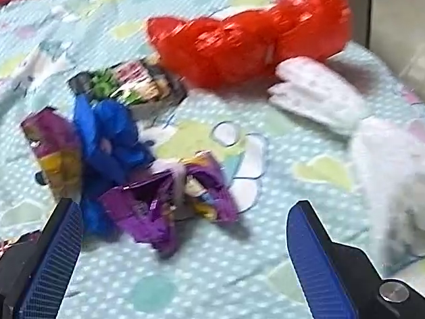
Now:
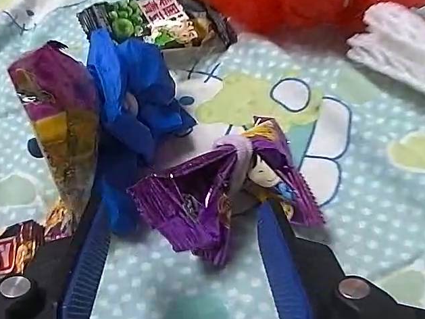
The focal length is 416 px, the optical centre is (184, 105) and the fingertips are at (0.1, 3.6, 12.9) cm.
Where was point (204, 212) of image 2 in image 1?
[152, 214]
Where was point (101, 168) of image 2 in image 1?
[84, 189]
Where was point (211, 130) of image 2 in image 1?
[166, 163]
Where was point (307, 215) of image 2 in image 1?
[228, 216]
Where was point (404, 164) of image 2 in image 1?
[305, 178]
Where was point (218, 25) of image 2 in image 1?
[174, 84]
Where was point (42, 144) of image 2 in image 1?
[46, 174]
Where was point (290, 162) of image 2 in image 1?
[222, 183]
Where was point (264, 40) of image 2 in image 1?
[209, 94]
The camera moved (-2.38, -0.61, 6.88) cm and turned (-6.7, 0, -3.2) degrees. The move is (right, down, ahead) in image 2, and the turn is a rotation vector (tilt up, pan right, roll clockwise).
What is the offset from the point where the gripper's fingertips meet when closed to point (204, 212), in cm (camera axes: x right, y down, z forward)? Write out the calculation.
In image 1: (152, 214)
Lens distortion: small
Without the rotation = (152, 214) rotated by (6.7, 0, 3.2) degrees = (148, 161)
Parallax in x = 148 - 204 = -56 px
Pixels from centre = 148 - 184 = -36 px
Depth = (focal length × move right - pixels from centre × move ahead) / parallax = (416 × (-2.38) - (-36) × 6.88) / (-56) = (-990.08 - (-247.68)) / (-56) = -742.4 / (-56) = 13.3 cm
Right of the camera = (x - centre x) × depth / focal length = (204 - 184) × 13.3 / 416 = 0.6 cm
Down from the camera = (y - centre y) × depth / focal length = (212 - 105) × 13.3 / 416 = 3.4 cm
From the fingertips = (right, down, depth) - fingertips = (0.6, 3.4, 13.3) - (0.1, 3.6, 12.9) = (0.5, -0.2, 0.4) cm
Between the fingers? yes
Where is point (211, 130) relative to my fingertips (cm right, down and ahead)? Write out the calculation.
In image 1: (166, 163)
Lens distortion: small
Without the rotation = (166, 163) rotated by (6.7, 0, 3.2) degrees = (164, 113)
Parallax in x = 164 - 211 = -47 px
Pixels from centre = 164 - 184 = -20 px
Depth = (focal length × move right - pixels from centre × move ahead) / parallax = (416 × (-2.38) - (-20) × 6.88) / (-47) = (-990.08 - (-137.6)) / (-47) = -852.48 / (-47) = 18.1 cm
Right of the camera = (x - centre x) × depth / focal length = (211 - 184) × 18.1 / 416 = 1.2 cm
Down from the camera = (y - centre y) × depth / focal length = (130 - 105) × 18.1 / 416 = 1.1 cm
From the fingertips = (right, down, depth) - fingertips = (1.2, 1.1, 18.1) - (0.1, 3.6, 12.9) = (1.1, -2.5, 5.2) cm
Between the fingers? no
